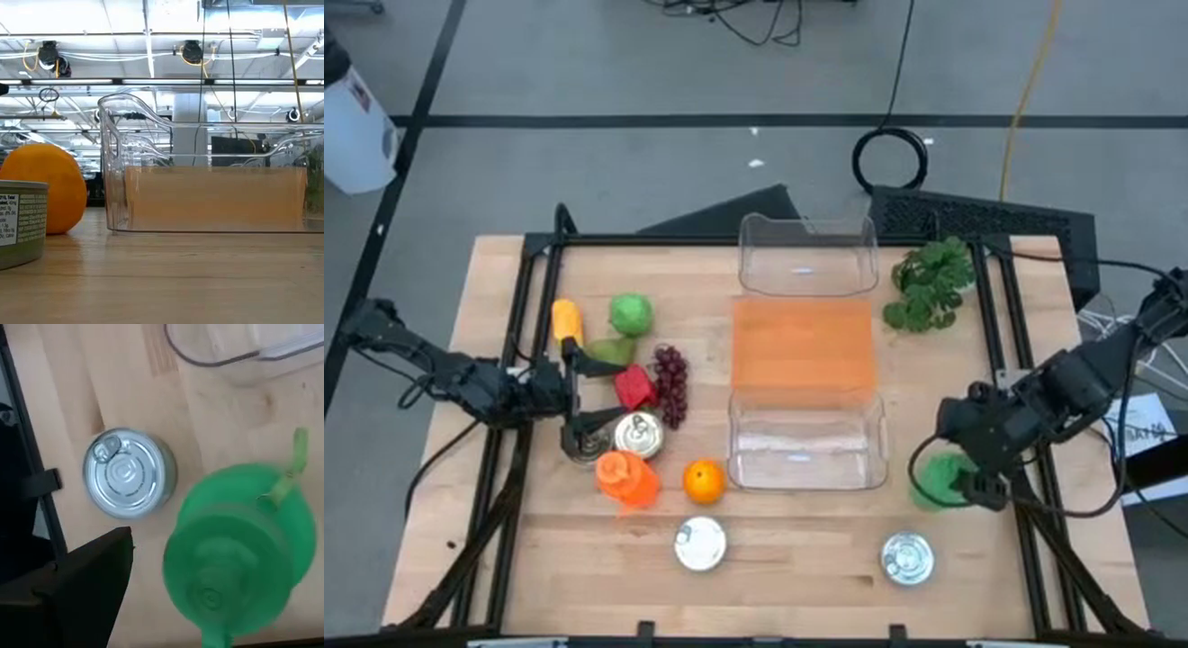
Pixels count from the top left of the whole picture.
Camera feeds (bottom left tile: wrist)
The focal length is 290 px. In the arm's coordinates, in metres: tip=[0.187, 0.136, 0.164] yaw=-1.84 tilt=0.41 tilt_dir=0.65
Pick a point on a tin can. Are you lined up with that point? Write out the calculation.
Tin can: at (128, 474)
Spot straight below the gripper: (274, 488)
Offset right in the image ≈ -0.123 m
Offset up in the image ≈ 0.012 m
Image right, in the arm's axes = (cos(yaw), sin(yaw)) = (cos(-1.84), sin(-1.84)) = (-0.266, -0.964)
Image up, in the arm's axes = (-sin(yaw), cos(yaw)) = (0.964, -0.266)
Move = offset right × image right + offset up × image up = -0.123 × (-0.266, -0.964) + 0.012 × (0.964, -0.266) = (0.044, 0.115) m
Goal = tip + move = (0.187, 0.136) + (0.044, 0.115) = (0.231, 0.251) m
Length of the move = √(0.044² + 0.115²) = 0.123 m
Lined up (within 0.02 m)? 0.123 ≥ 0.02, so no
